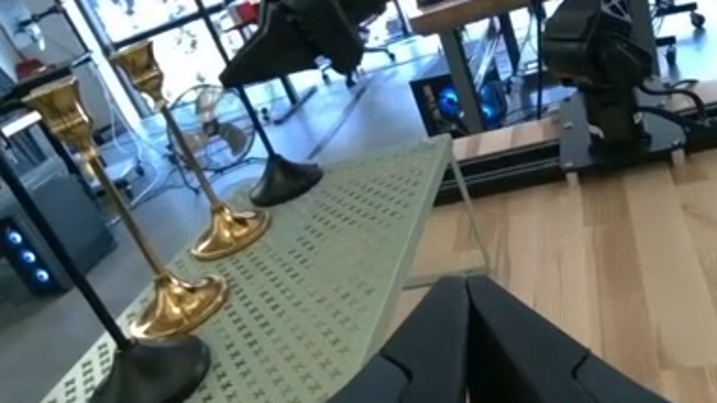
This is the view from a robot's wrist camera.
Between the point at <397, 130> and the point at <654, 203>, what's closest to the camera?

The point at <654, 203>

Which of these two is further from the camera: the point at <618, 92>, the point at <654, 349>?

The point at <618, 92>

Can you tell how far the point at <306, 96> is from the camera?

4.528 m

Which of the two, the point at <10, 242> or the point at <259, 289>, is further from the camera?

The point at <10, 242>

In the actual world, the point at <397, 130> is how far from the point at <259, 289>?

2.944 m

